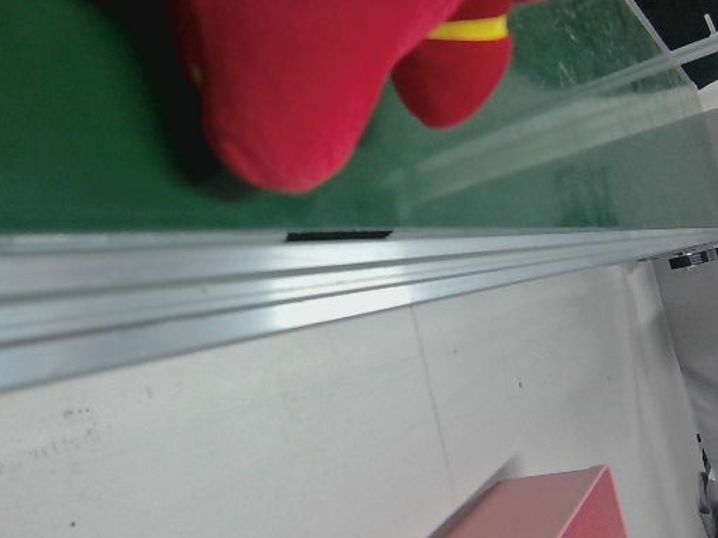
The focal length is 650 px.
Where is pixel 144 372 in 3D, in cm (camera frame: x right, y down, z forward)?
(-11.4, 5.5, 34.1)

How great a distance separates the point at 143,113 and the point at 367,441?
410 millimetres

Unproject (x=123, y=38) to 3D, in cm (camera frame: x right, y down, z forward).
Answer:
(-4.3, -4.2, 11.6)

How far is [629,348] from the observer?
122.7 cm

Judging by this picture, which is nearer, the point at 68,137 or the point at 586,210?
the point at 68,137

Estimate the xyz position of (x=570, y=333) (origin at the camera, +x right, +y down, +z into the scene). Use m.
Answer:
(0.303, 0.092, 0.949)

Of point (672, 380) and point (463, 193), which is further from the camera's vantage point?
point (672, 380)

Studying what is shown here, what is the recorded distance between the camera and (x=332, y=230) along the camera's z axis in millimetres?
158

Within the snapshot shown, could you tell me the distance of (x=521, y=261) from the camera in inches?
10.30

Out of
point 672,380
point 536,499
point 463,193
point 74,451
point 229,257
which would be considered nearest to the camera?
point 229,257

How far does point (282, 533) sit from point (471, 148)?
0.27 meters

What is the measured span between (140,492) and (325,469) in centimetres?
15.2

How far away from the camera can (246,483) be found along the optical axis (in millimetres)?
383

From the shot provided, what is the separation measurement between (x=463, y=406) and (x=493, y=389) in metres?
0.07

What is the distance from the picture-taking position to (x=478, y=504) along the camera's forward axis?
24.00 inches

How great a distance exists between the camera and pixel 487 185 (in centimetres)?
24.8

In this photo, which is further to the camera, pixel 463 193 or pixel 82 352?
pixel 463 193

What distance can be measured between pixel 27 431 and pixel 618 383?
39.85 inches

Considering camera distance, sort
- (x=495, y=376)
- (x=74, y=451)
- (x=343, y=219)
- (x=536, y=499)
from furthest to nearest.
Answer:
(x=495, y=376)
(x=536, y=499)
(x=74, y=451)
(x=343, y=219)

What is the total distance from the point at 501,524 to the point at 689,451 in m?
1.13

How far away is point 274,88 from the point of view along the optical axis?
0.345 feet

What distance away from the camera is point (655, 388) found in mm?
1334

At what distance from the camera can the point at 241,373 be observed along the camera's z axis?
0.40 m
